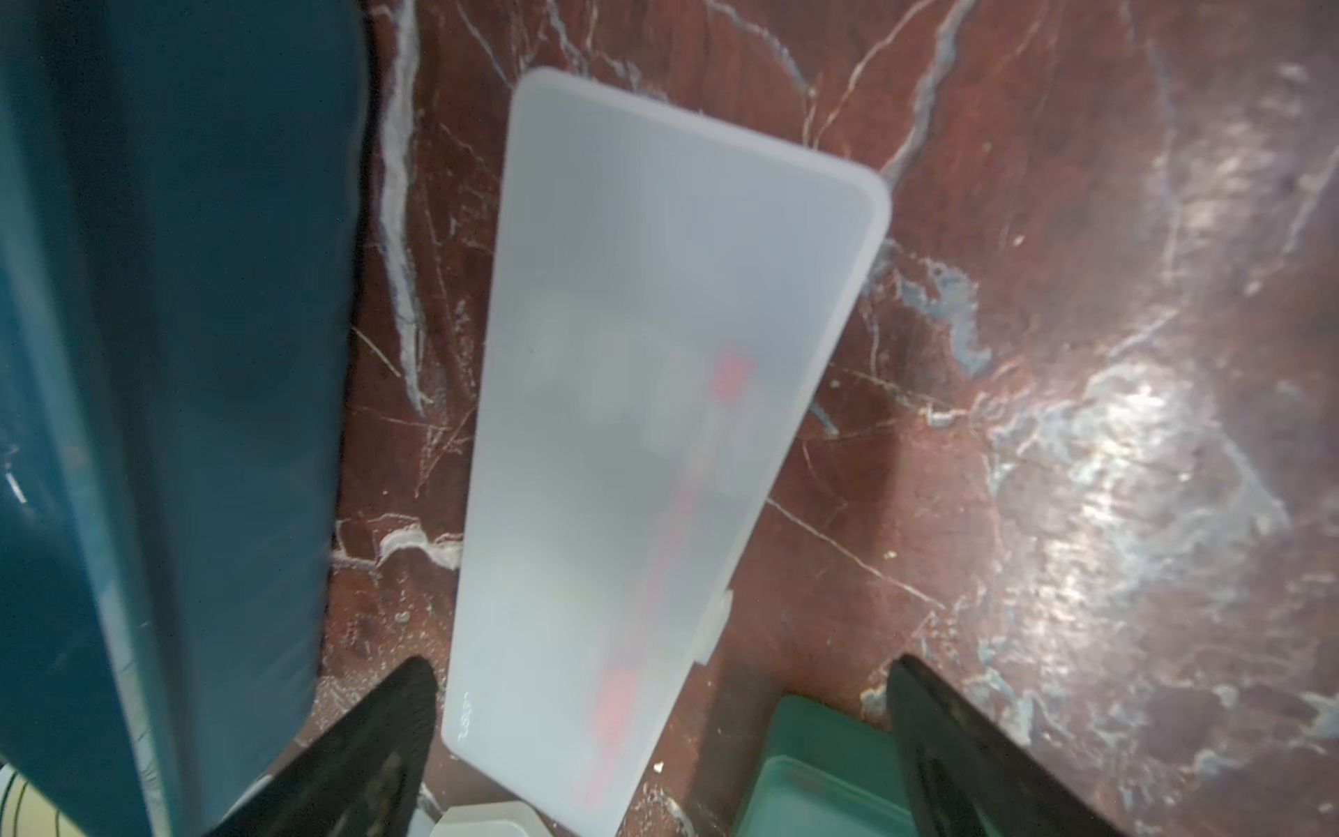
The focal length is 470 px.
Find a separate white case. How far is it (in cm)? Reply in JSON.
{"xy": [690, 239], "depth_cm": 10.6}
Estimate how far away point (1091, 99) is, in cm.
7.7
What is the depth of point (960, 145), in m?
0.09
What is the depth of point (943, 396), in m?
0.10
